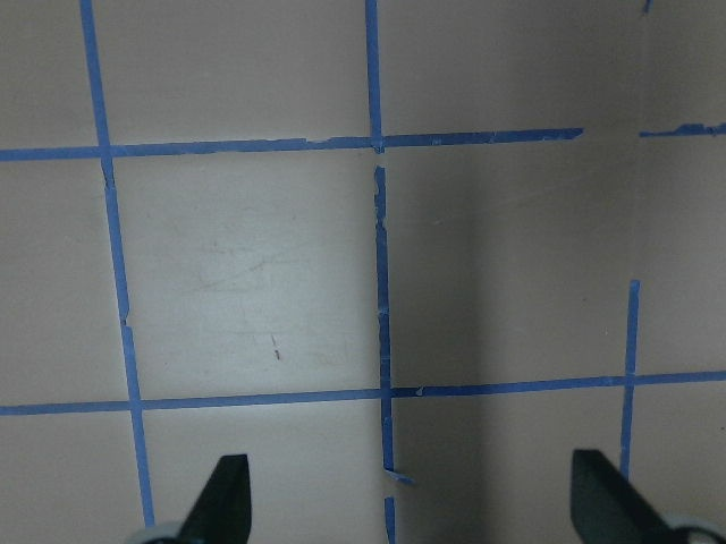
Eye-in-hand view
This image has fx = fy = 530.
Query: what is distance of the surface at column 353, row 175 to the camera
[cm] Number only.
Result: 47.4
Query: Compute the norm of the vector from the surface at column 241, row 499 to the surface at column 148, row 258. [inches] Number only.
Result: 15.4
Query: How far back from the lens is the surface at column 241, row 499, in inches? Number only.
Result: 5.3
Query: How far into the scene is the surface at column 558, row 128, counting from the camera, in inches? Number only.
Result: 18.6
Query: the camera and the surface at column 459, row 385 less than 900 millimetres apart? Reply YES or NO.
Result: YES
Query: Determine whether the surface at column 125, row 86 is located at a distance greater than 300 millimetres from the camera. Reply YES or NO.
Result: YES
